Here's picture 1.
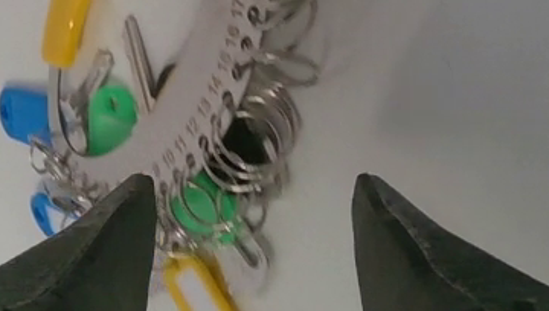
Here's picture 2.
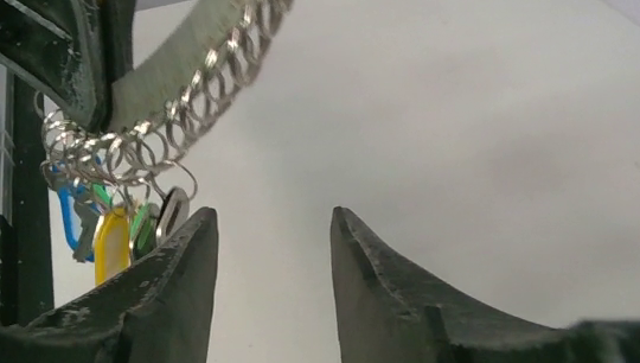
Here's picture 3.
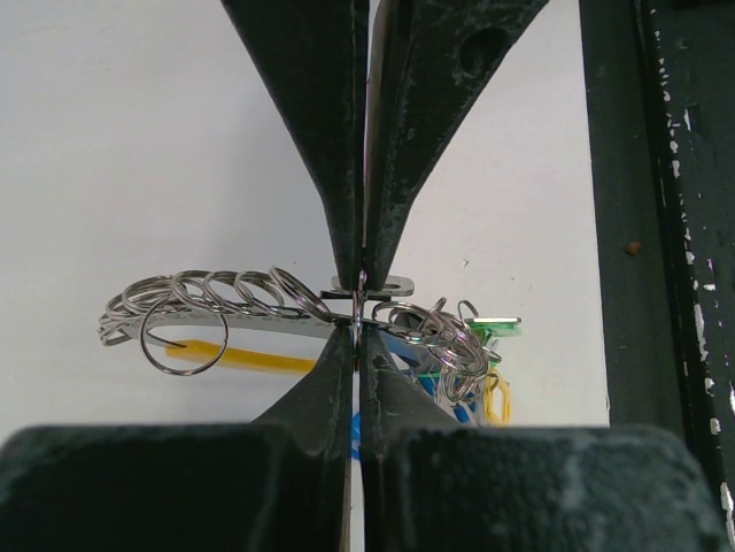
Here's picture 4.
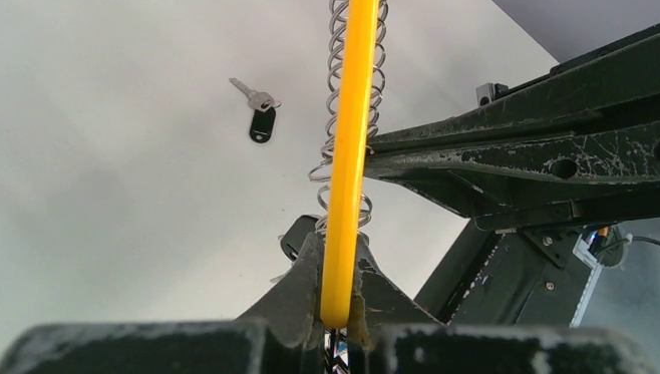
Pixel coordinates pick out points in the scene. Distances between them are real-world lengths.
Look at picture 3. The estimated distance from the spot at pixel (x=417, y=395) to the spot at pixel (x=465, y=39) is 6.0 centimeters.
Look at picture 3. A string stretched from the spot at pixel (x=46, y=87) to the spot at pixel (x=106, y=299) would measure 27.3 centimeters.
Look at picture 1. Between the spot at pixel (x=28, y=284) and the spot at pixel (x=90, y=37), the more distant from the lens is the spot at pixel (x=90, y=37).
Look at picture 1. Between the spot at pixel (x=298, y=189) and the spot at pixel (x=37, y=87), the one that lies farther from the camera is the spot at pixel (x=37, y=87).
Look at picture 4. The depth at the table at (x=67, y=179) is 36.8 centimeters.
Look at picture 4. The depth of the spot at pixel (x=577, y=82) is 16.3 centimeters.
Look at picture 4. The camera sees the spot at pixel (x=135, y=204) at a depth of 37.8 centimeters.
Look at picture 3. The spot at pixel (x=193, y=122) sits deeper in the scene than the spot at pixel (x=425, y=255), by 10.8 centimeters.
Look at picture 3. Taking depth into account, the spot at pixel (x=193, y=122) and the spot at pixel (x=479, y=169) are 23.7 centimeters apart.
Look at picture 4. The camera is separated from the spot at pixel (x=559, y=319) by 46.5 centimeters.
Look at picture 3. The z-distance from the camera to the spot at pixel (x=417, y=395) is 9.2 centimeters.
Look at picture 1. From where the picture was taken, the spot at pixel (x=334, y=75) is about 17.2 centimeters away.
